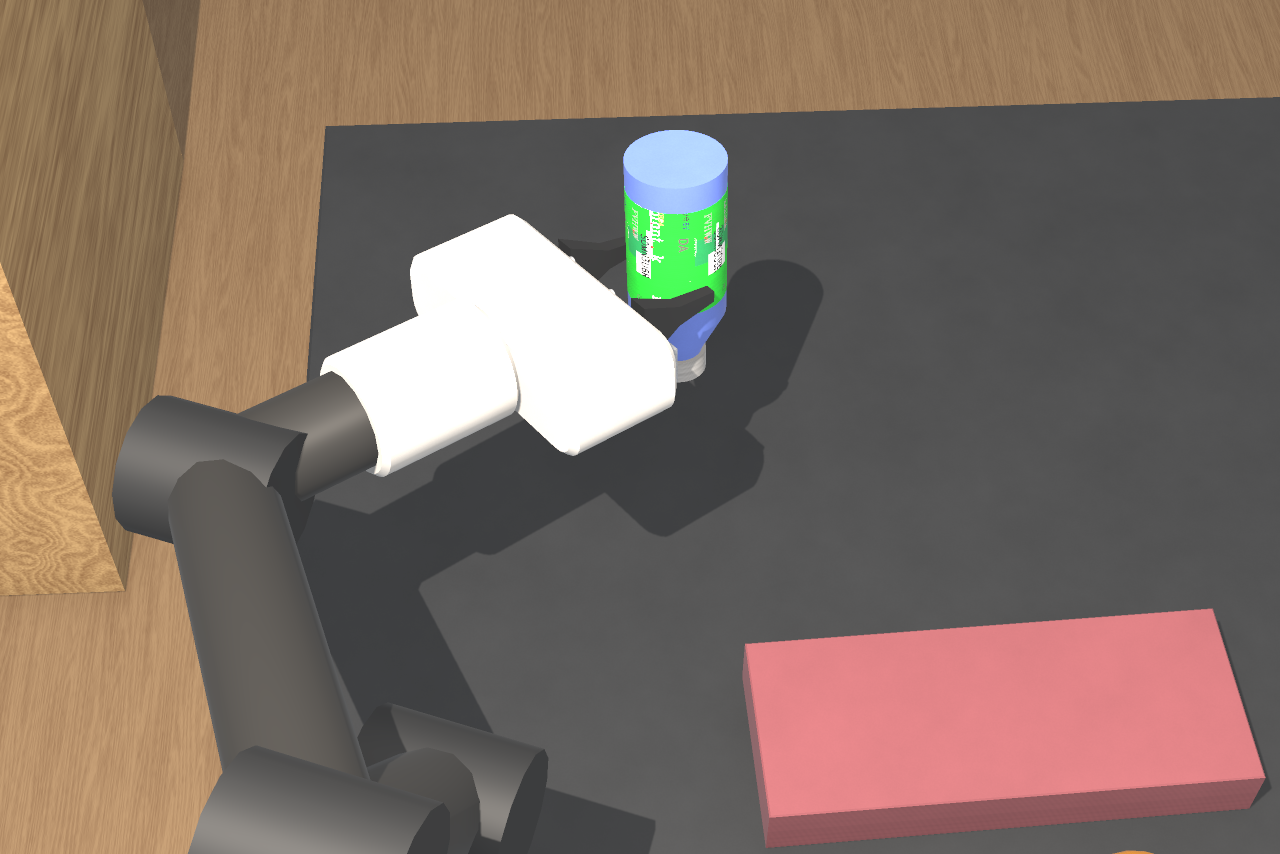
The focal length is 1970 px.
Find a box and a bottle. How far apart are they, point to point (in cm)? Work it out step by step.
Box: at (996, 727), depth ≈ 101.9 cm
Bottle: at (678, 230), depth ≈ 97.0 cm
Gap across the image ≈ 30.1 cm
Depth gap = 101.9 - 97.0 = 4.9 cm
Straight-line distance = √(gap across the image² + depth gap²) = √(30.1² + 4.9²) = 30.5 cm
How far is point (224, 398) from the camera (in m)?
2.136
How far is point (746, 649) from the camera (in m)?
1.047
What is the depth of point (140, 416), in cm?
88.5
